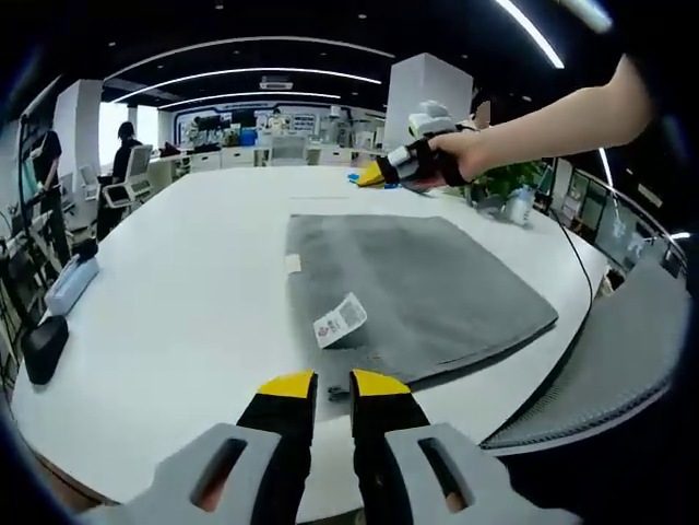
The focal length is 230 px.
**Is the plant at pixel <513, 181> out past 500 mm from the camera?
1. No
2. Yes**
2

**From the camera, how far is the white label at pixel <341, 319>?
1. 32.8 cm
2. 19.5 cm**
2

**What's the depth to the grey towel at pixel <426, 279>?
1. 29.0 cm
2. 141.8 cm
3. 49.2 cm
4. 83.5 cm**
1

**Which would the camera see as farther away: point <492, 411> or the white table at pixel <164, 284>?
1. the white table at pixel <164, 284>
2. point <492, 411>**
1

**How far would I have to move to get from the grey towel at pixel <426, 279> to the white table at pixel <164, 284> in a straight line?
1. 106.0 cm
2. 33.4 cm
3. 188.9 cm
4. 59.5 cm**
2

